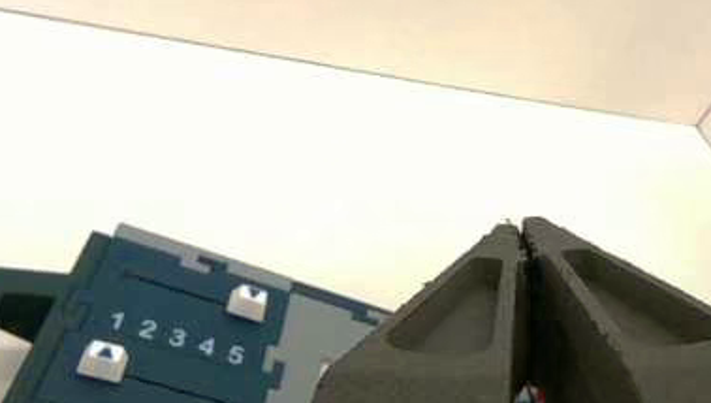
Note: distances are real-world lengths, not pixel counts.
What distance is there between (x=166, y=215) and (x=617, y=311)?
0.489 m

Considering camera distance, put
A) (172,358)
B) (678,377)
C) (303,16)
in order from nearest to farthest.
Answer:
1. (678,377)
2. (172,358)
3. (303,16)

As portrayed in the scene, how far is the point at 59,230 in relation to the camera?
1.712 ft

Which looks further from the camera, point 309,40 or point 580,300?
point 309,40

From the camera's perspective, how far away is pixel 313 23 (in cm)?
71.2

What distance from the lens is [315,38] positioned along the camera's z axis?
72.6 centimetres

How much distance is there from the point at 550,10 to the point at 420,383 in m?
0.728

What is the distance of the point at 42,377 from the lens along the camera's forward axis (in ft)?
1.275

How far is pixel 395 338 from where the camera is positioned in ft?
0.305

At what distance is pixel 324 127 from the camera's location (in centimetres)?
69.2

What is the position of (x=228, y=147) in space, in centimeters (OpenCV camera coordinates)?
(-9.2, -4.2, 62.8)

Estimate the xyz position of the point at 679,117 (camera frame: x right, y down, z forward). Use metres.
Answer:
(0.387, -0.099, 0.928)

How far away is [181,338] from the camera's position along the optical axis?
0.428 metres

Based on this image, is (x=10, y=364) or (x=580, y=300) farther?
(x=10, y=364)

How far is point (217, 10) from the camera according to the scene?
68.3cm

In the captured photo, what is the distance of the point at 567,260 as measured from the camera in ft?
0.375

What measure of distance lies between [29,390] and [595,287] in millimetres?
332

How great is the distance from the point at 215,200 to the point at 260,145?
0.074 meters

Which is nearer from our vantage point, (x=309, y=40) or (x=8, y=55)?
(x=8, y=55)

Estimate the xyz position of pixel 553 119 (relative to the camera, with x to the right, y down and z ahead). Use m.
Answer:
(0.211, -0.087, 0.843)

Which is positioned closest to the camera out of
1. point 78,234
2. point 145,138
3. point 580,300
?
point 580,300

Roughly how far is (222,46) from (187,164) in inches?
5.96

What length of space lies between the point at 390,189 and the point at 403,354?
0.578m
